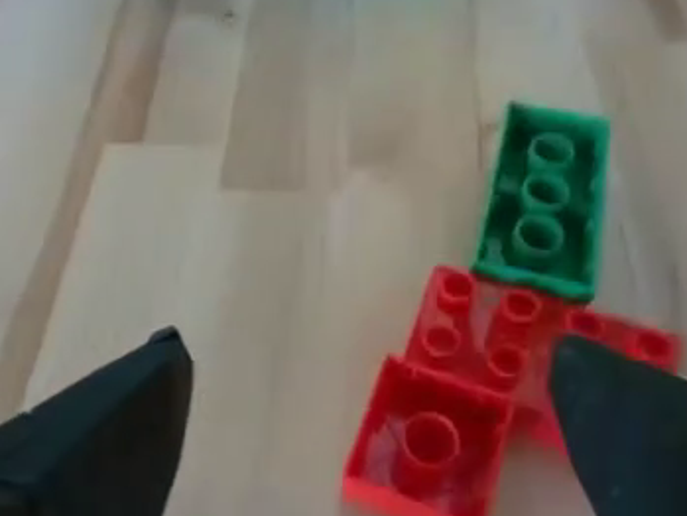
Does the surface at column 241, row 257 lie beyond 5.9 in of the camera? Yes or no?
Yes.
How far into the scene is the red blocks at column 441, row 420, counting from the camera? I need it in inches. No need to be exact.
About 6 in from the camera.
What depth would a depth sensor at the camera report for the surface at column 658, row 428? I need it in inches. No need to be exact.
That's 3 in.
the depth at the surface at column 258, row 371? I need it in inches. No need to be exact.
Somewhere near 7 in.
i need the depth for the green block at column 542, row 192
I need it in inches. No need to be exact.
I'd say 7 in.
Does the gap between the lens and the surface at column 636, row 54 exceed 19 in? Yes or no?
No.
